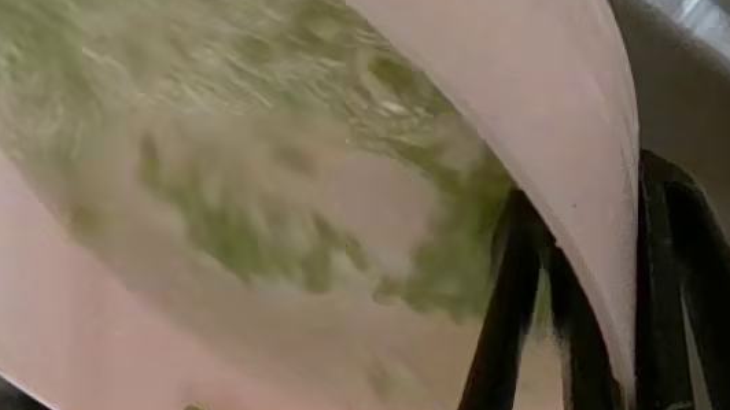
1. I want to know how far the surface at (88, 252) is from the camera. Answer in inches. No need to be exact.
7in
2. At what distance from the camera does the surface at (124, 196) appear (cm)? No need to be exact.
18cm
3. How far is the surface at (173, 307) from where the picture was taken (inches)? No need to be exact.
7in
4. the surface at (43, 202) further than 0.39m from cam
nope
